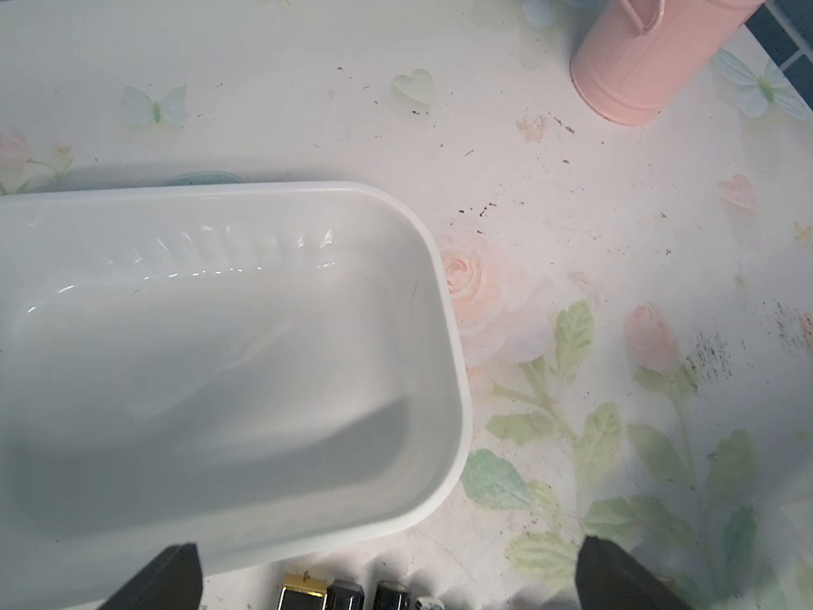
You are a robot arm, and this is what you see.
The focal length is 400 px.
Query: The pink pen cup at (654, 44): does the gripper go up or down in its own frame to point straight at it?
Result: Up
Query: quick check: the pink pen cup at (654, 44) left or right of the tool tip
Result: Right
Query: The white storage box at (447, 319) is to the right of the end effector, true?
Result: Yes
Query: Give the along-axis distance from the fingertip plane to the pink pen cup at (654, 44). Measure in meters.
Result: 0.286 m
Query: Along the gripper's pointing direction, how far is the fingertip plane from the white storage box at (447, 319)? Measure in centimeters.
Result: 11.9 cm
